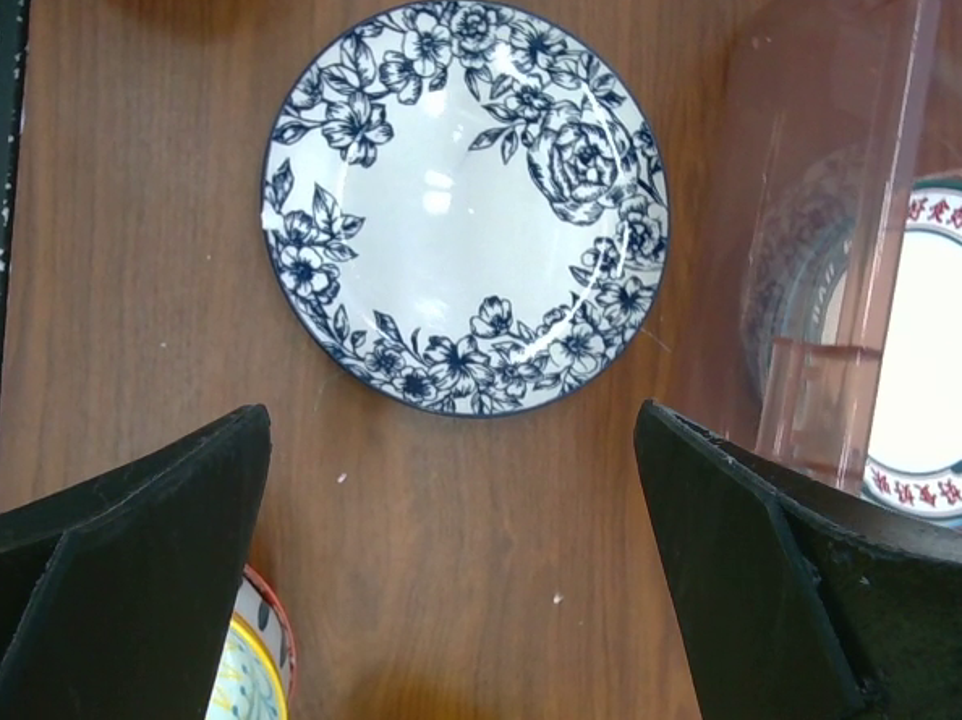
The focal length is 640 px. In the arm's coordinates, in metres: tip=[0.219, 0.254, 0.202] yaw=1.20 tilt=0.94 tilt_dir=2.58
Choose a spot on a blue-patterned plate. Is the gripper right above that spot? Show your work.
Blue-patterned plate: at (467, 214)
Spot straight below the gripper: (369, 392)
Error right in the picture ≈ 0.054 m
Error up in the picture ≈ 0.094 m
Picture right, in the arm's axes = (cos(yaw), sin(yaw)) = (cos(1.20), sin(1.20)) = (0.362, 0.932)
Picture up, in the arm's axes = (-sin(yaw), cos(yaw)) = (-0.932, 0.362)
Move = error right · picture right + error up · picture up = 0.054 · (0.362, 0.932) + 0.094 · (-0.932, 0.362) = (-0.068, 0.084) m
New position = tip + move = (0.219, 0.254) + (-0.068, 0.084) = (0.151, 0.338) m
Distance to move = √((-0.068)² + 0.084²) = 0.108 m
Lined up (within 0.02 m)? 0.108 ≥ 0.02, so no
